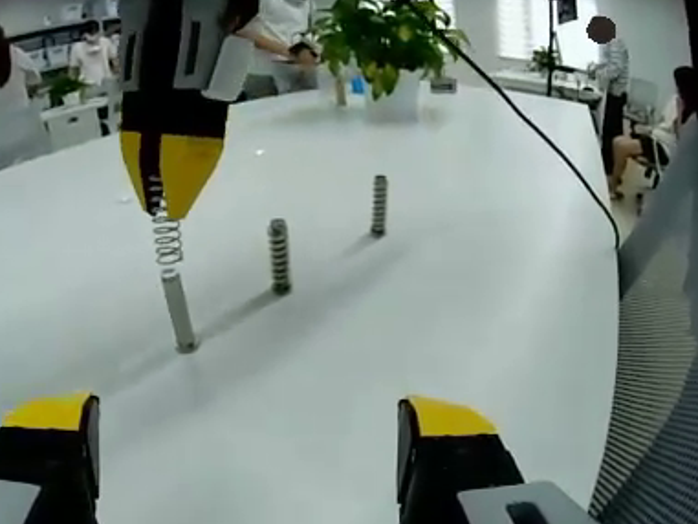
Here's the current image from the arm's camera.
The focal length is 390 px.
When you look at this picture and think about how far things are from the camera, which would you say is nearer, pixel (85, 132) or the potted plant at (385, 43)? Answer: The potted plant at (385, 43)
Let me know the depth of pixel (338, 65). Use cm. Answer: 92.1 centimetres
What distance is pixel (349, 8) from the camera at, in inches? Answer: 31.7 inches
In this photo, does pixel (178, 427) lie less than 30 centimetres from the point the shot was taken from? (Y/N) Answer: Y
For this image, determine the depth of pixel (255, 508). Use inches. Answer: 5.9 inches
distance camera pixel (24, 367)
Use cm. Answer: 19.4 centimetres
